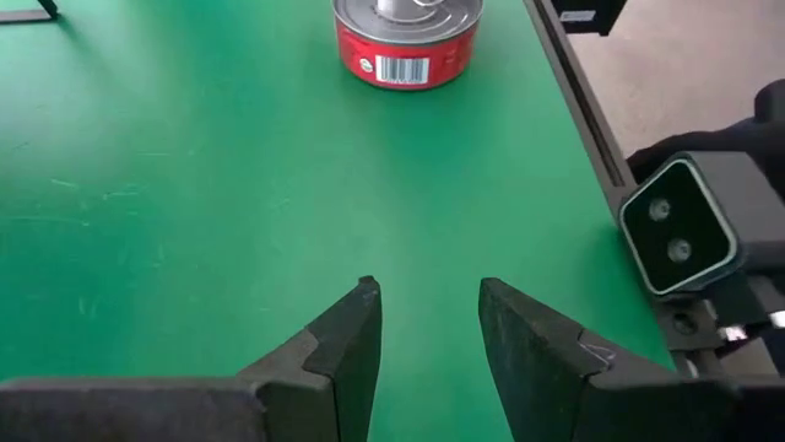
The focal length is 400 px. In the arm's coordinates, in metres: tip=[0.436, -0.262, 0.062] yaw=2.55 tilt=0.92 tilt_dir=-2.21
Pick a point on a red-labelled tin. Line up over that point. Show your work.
Red-labelled tin: pixel (405, 37)
Where the gripper would land: (413, 349)
Offset right in the picture ≈ -0.004 m
Offset up in the picture ≈ 0.148 m
Picture right, in the arm's axes = (cos(yaw), sin(yaw)) = (cos(2.55), sin(2.55)) = (-0.830, 0.558)
Picture up, in the arm's axes = (-sin(yaw), cos(yaw)) = (-0.558, -0.830)
Move = offset right × picture right + offset up × picture up = -0.004 × (-0.830, 0.558) + 0.148 × (-0.558, -0.830) = (-0.079, -0.125) m
Target = tip + move = (0.436, -0.262) + (-0.079, -0.125) = (0.357, -0.387) m
Length of the move = √((-0.079)² + (-0.125)²) = 0.148 m
Already lined up (within 0.02 m)? 0.148 ≥ 0.02, so no
